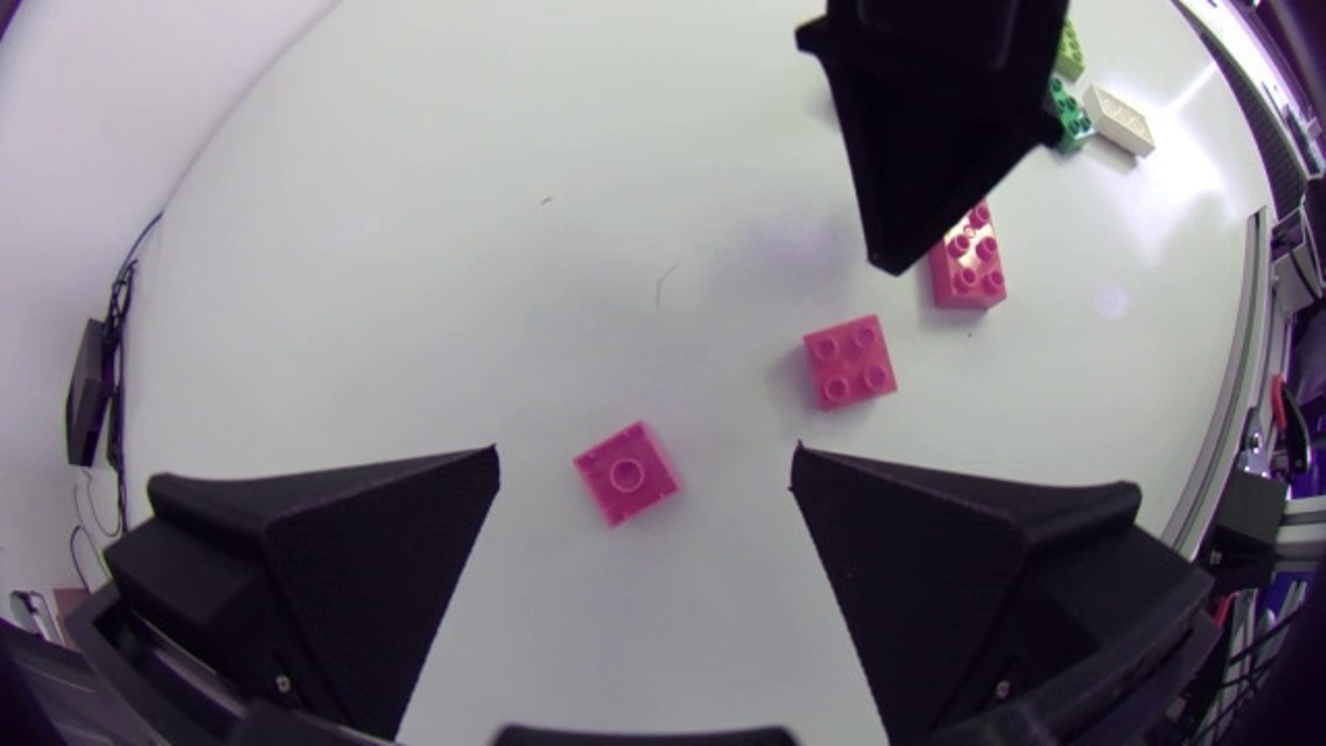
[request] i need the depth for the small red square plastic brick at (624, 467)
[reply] Around 17.7 cm.
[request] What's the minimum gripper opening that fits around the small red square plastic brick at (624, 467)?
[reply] Approximately 3.2 cm.
